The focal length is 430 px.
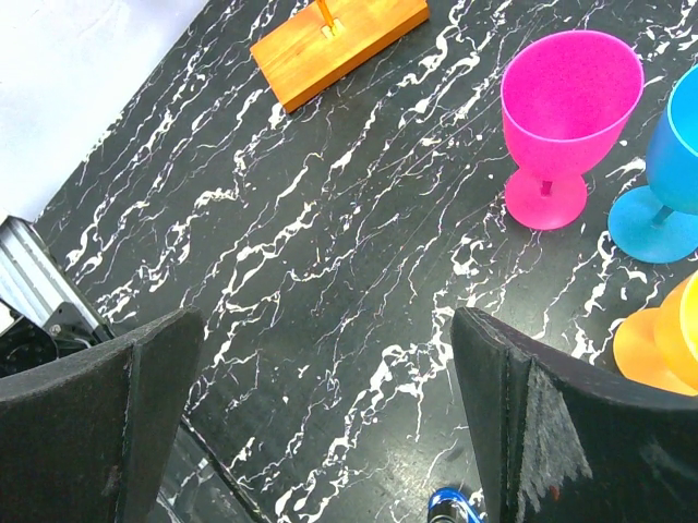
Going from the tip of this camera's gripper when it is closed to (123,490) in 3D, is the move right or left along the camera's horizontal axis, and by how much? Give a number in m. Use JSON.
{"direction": "left", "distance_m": 0.042}

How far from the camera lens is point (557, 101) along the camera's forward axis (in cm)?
32.7

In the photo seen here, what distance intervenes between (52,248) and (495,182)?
624 mm

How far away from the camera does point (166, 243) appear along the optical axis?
56.1 cm

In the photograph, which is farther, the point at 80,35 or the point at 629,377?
the point at 80,35

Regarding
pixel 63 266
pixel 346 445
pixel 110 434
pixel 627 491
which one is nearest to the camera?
pixel 627 491

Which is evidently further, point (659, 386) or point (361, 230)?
point (361, 230)

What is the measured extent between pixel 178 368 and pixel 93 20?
67.8cm

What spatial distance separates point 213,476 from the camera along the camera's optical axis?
1.485ft

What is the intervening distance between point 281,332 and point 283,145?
238 millimetres

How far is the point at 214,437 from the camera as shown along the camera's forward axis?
46.4 centimetres

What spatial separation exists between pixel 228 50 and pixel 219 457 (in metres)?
0.548

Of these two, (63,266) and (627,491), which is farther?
(63,266)

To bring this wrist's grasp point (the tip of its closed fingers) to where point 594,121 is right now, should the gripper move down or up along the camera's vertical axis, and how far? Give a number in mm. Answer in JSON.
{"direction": "up", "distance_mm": 126}

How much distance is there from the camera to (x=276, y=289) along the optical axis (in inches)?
19.29

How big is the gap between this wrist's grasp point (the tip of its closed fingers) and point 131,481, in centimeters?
7.4

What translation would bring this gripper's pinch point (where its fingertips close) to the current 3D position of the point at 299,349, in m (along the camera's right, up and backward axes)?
(-0.046, -0.073, -0.311)

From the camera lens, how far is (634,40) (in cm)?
43.7

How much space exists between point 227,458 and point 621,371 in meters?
0.389

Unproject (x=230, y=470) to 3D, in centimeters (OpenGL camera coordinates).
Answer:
(-12.5, -21.5, -44.8)

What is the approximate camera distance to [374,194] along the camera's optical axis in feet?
1.585

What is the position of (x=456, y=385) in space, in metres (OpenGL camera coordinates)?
(0.100, -0.112, -0.400)

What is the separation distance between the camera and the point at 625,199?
1.297 feet

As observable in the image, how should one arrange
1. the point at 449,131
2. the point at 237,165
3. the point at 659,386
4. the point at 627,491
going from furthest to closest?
the point at 237,165, the point at 449,131, the point at 659,386, the point at 627,491

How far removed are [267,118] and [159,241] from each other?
0.217 m

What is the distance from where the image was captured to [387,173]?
0.485m

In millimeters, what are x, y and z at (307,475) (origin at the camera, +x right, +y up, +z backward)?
(-42, -208, -421)
